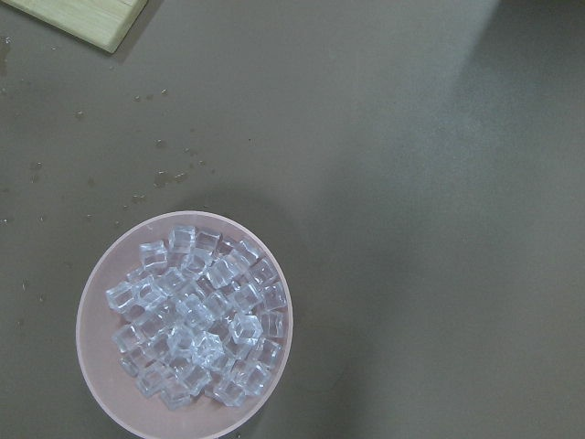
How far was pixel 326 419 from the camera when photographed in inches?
16.68

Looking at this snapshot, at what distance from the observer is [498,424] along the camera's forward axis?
399 mm

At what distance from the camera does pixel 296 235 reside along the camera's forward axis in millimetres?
468

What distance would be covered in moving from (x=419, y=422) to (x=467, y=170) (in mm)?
262

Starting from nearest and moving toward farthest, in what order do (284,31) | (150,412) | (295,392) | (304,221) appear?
(150,412)
(295,392)
(304,221)
(284,31)

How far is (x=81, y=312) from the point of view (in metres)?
0.386

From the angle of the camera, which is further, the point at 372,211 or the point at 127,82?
the point at 127,82

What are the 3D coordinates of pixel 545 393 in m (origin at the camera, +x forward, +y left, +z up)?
(0.399, -0.239, -0.166)

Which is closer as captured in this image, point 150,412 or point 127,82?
point 150,412

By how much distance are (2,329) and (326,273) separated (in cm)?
38.9

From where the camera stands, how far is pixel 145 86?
0.537m

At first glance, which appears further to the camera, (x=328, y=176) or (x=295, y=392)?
(x=328, y=176)

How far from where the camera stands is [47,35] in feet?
1.900

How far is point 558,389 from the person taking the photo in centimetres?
39.8

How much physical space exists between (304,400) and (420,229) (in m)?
0.214

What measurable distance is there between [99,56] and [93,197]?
194mm

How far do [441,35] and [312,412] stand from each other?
0.441 m

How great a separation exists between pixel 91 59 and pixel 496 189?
0.526 metres

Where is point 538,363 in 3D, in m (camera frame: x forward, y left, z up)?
(0.405, -0.236, -0.140)

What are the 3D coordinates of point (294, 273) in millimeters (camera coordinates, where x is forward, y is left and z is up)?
(459, -1, -61)

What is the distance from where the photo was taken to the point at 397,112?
480 millimetres

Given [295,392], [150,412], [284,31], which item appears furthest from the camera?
[284,31]

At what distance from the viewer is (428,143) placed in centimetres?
46.7
